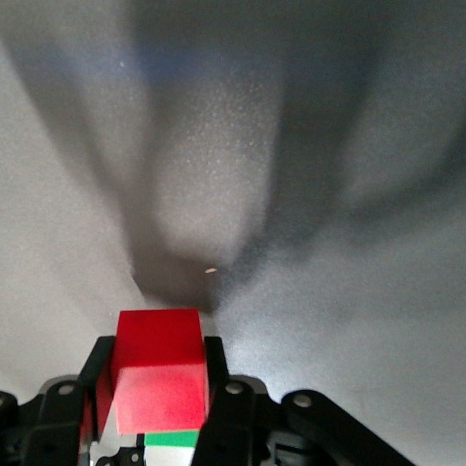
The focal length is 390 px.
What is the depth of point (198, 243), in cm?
14.3
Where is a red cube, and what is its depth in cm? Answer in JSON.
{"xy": [159, 368], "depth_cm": 13.8}
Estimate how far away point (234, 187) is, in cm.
11.8
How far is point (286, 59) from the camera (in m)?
0.09
